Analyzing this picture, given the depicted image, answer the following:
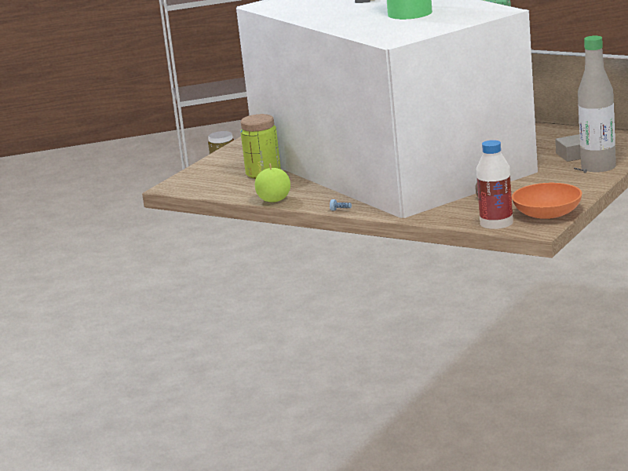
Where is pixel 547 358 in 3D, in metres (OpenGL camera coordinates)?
(0.514, -0.270, -3.654)

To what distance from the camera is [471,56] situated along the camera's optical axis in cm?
275.5

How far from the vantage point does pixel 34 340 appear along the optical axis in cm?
402.8

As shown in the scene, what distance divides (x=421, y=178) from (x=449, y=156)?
0.210 feet

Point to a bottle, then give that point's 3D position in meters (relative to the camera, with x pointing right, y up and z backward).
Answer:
(494, 188), at (0.288, 0.076, -2.651)

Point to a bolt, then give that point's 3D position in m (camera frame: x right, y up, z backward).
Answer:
(338, 205), at (0.042, 0.051, -2.821)

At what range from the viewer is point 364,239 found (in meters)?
4.424

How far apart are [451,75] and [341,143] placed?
0.778 feet

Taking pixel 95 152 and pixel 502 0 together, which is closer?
pixel 502 0

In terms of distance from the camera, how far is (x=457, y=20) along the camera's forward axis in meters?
2.785

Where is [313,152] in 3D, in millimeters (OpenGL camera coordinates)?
(-1, 147, -2946)

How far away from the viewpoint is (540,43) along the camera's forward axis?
18.528ft

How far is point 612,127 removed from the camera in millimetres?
2857

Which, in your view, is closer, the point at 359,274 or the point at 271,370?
the point at 271,370

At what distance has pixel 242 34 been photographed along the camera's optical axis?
9.972 ft

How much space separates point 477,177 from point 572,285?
140.3 centimetres

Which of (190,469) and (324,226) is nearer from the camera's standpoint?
(324,226)

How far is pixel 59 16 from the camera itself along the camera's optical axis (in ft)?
17.390

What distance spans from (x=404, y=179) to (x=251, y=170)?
14.90 inches
